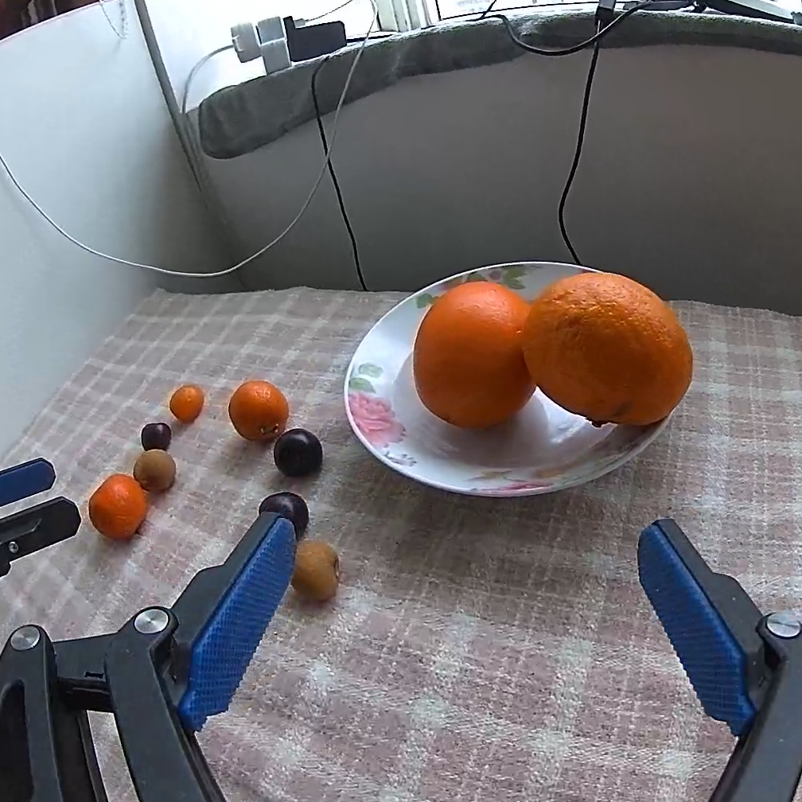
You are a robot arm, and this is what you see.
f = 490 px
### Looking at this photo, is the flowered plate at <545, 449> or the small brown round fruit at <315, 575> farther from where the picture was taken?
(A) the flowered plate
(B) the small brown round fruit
(A) the flowered plate

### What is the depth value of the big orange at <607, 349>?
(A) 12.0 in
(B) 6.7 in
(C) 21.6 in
(B) 6.7 in

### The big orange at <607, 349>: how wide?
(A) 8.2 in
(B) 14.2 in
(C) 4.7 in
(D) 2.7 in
(D) 2.7 in

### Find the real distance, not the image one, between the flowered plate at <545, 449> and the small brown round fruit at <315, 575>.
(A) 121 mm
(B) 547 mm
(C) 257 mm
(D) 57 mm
(A) 121 mm

